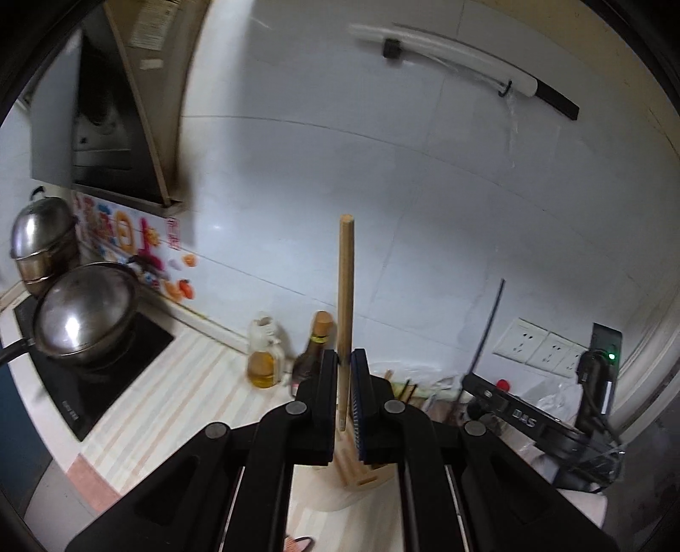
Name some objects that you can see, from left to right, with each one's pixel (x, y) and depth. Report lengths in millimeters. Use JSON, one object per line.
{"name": "clear plastic bag", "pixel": [428, 377], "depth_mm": 457}
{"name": "white wall socket", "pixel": [521, 339], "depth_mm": 402}
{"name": "white wall socket", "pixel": [554, 348], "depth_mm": 389}

